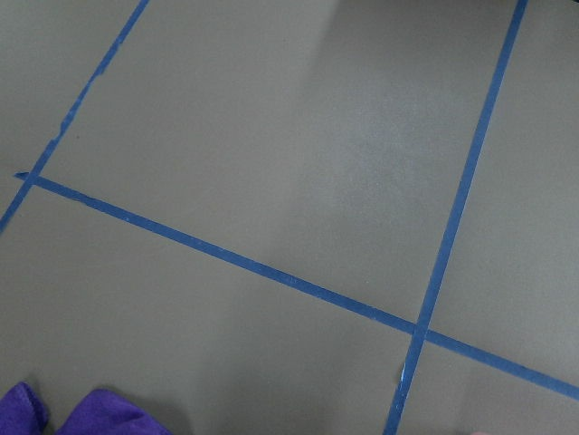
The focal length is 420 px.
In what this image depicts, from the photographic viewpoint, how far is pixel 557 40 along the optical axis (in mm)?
443

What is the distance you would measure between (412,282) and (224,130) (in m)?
0.234

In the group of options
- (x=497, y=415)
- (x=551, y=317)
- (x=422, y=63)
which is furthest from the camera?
(x=422, y=63)

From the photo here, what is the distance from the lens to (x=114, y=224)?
15.76 inches

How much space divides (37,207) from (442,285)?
15.38 inches

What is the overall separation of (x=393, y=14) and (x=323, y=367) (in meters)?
0.376

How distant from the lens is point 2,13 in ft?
1.586

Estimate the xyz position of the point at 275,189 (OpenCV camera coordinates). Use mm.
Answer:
(-15, -25, 405)

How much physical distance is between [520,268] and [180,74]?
38.7 centimetres

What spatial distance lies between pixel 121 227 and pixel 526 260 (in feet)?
1.231

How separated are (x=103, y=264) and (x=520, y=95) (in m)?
0.443

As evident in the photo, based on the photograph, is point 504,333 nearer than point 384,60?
Yes

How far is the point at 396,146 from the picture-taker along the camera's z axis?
1.359 ft

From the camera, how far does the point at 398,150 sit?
1.353 ft

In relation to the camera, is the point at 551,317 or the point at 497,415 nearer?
the point at 497,415

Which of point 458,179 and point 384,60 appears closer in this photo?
point 458,179

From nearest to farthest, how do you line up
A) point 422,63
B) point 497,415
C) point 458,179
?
point 497,415
point 458,179
point 422,63

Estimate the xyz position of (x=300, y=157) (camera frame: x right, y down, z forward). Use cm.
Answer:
(1.0, -5.8, 41.4)

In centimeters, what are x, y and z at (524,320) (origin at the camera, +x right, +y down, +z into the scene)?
(20.1, 9.0, 36.0)

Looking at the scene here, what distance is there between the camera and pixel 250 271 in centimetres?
38.2

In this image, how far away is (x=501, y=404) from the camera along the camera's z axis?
13.40 inches

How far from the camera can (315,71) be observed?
444 mm

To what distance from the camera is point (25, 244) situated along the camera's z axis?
1.302 feet
